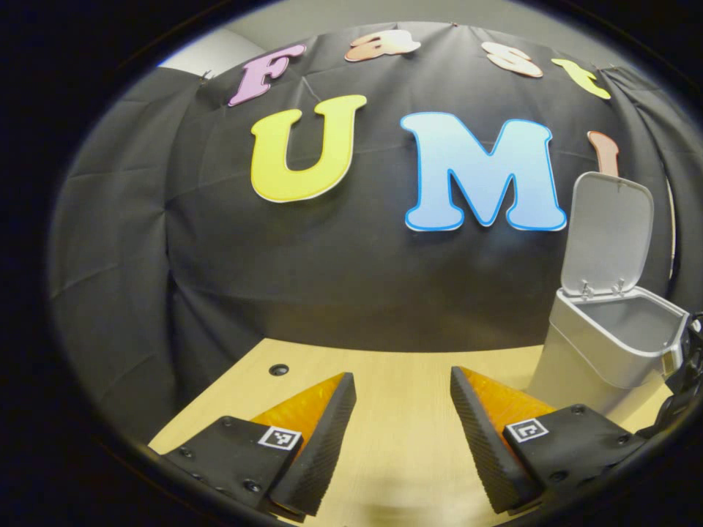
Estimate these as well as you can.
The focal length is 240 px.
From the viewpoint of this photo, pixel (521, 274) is 478 mm away.
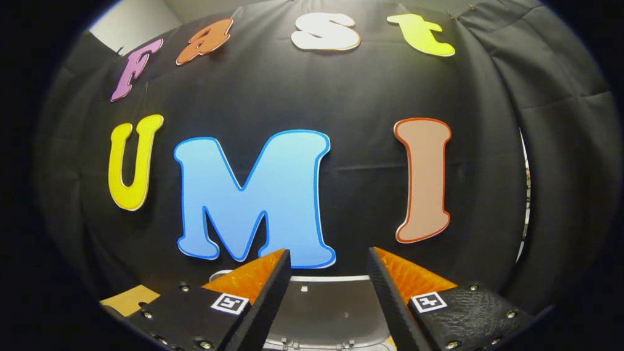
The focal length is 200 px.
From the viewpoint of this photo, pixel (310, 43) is 377 mm away.
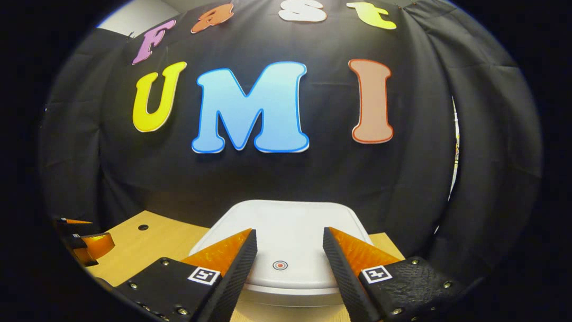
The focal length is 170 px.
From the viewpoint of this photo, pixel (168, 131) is 490 mm away.
